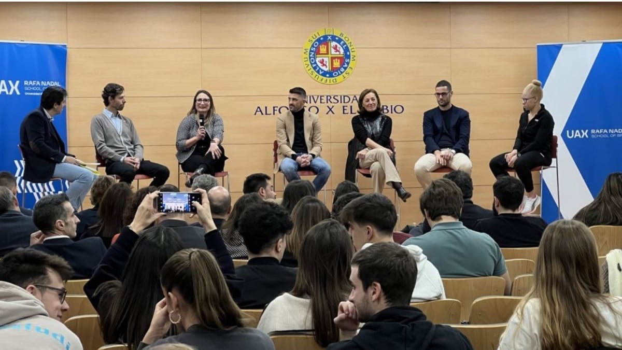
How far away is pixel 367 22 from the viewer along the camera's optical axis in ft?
32.0

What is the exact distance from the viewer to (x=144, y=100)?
944 cm

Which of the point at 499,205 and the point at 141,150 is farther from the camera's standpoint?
the point at 141,150

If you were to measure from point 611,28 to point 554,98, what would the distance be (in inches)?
58.5

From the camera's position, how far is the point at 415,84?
9.81m

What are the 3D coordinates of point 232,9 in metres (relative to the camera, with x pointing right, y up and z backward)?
(-0.94, 1.98, -9.55)

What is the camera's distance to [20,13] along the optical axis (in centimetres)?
914

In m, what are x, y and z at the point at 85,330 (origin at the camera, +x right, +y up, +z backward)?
(-0.87, -0.60, -3.10)

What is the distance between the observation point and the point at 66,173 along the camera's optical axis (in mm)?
7781

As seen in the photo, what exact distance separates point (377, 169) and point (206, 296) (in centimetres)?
622

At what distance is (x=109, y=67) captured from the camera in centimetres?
934

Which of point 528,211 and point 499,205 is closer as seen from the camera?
point 499,205

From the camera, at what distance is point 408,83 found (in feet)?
32.1

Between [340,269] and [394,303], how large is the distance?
622 millimetres

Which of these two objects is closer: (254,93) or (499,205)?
(499,205)

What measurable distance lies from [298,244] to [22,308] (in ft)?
7.66

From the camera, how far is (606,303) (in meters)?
2.63

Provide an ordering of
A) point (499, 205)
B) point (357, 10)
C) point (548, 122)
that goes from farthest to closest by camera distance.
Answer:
point (357, 10), point (548, 122), point (499, 205)

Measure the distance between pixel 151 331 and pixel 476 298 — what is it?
1772 millimetres

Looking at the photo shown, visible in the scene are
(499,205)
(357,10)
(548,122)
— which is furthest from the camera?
(357,10)

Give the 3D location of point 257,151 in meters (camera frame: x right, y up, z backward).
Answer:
(-0.64, 0.29, -9.60)

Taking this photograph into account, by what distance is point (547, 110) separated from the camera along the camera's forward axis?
9.07 metres

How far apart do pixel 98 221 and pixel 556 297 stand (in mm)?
3733
